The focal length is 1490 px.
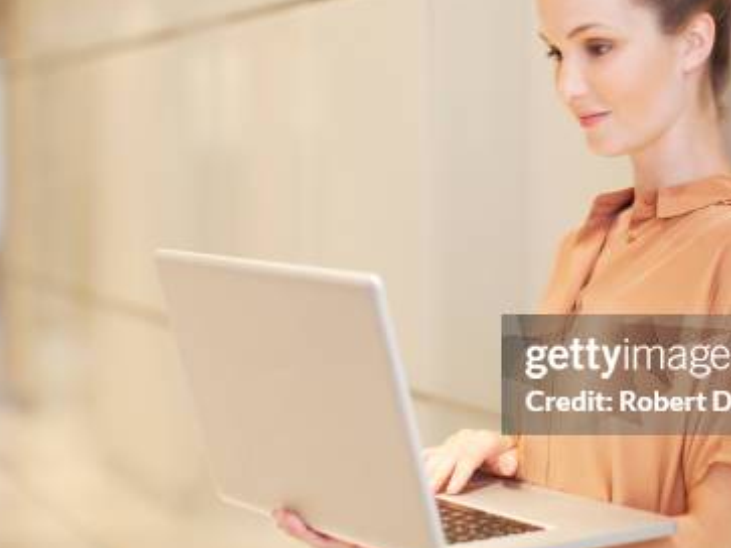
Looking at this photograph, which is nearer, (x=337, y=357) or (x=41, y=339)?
(x=337, y=357)

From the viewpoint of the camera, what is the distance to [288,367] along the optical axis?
1.55 metres

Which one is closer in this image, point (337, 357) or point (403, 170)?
point (337, 357)

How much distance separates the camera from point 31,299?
16.9 ft

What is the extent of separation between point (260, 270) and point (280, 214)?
5.33 ft

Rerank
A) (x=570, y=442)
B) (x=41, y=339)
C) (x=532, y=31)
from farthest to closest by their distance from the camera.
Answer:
(x=41, y=339), (x=532, y=31), (x=570, y=442)

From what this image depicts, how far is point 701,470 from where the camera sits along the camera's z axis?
1576 mm

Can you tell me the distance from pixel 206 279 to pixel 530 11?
0.83 metres

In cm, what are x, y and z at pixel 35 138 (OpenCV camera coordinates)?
(-110, -45, 497)

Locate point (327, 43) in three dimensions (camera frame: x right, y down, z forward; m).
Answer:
(-0.07, -0.45, 2.91)

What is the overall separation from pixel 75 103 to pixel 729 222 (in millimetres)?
3166

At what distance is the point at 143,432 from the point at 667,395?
7.96ft

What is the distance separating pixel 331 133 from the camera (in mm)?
2913

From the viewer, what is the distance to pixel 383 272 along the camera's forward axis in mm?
2753

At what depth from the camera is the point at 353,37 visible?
281 centimetres

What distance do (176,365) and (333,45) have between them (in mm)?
1079

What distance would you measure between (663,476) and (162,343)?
7.40 feet

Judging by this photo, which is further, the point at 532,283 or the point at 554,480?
the point at 532,283

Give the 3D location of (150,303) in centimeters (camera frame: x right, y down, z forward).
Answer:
(-56, 8, 388)

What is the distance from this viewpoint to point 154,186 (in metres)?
3.84

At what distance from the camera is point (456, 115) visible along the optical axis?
246 centimetres

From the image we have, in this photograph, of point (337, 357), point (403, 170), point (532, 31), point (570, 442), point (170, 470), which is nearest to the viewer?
point (337, 357)

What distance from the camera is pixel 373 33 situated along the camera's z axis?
2735 mm
